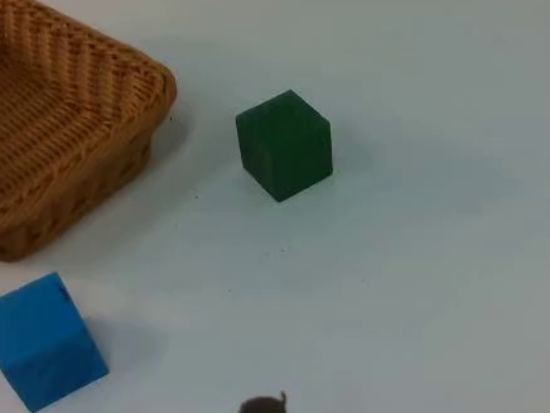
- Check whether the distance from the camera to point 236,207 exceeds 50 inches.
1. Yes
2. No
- 2
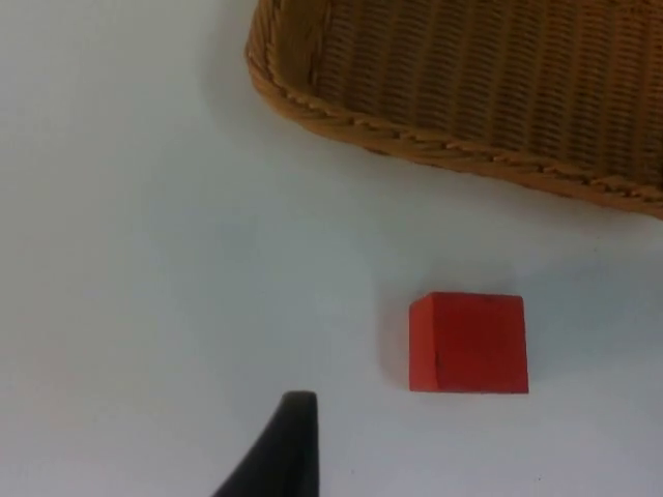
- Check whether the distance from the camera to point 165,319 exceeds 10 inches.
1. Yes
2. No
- 1
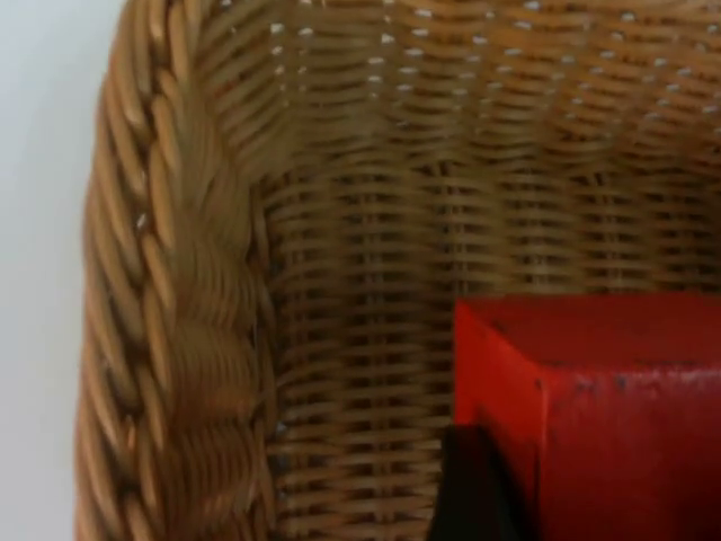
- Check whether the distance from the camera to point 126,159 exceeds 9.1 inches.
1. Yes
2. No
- 2
